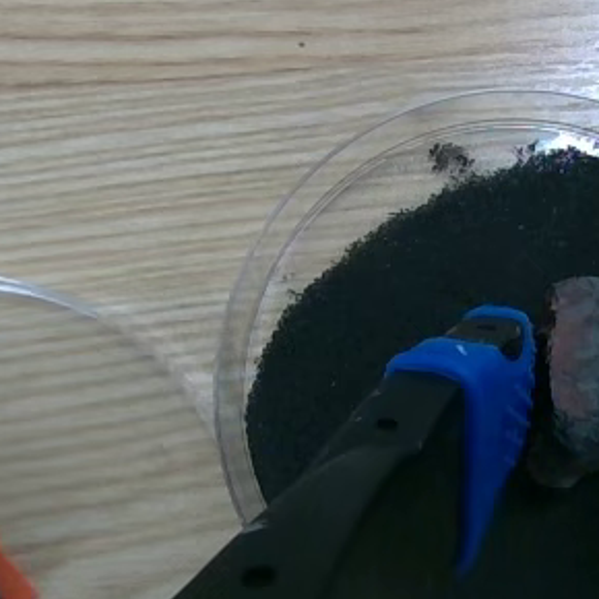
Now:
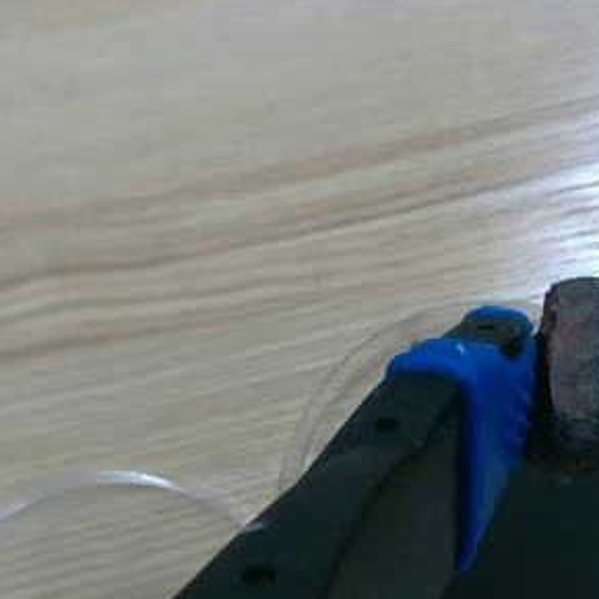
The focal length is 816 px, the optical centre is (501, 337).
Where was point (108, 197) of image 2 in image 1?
out of view
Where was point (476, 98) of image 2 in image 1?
out of view
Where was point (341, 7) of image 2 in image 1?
out of view
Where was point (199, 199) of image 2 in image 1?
out of view
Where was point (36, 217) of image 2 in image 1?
out of view
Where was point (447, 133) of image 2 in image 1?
out of view
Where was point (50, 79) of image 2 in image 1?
out of view
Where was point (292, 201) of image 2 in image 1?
out of view
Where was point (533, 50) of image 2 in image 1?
out of view
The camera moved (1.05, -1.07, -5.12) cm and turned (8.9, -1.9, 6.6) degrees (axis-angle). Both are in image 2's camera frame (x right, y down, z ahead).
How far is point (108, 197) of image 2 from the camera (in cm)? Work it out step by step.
Same point in image 1: out of view, so can't triangulate
Depth ≈ 19.7 cm
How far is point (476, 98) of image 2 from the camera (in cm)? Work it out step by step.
Same point in image 1: out of view, so can't triangulate
Depth ≈ 20.5 cm
